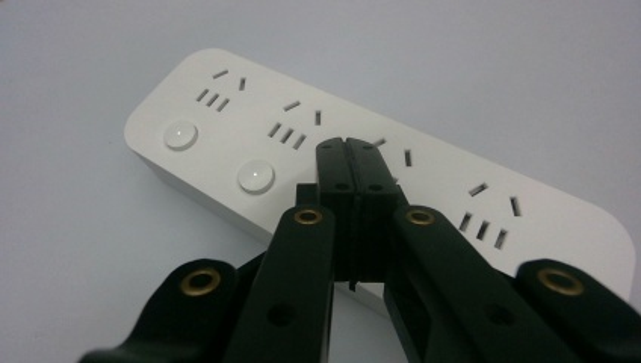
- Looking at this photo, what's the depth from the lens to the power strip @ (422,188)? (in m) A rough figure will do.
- 0.13 m
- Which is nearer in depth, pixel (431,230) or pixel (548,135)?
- pixel (431,230)
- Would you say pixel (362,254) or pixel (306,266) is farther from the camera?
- pixel (362,254)
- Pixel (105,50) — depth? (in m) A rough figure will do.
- 0.22 m
